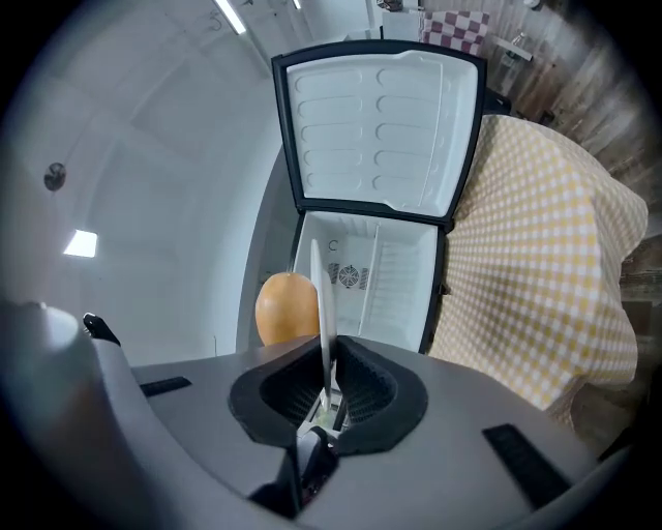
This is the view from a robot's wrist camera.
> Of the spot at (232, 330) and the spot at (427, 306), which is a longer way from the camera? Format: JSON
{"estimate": "spot at (232, 330)"}
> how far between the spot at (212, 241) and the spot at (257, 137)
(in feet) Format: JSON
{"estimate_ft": 5.2}
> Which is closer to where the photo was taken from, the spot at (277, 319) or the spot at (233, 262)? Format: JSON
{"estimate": "spot at (277, 319)"}
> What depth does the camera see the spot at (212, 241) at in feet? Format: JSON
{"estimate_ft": 5.5}
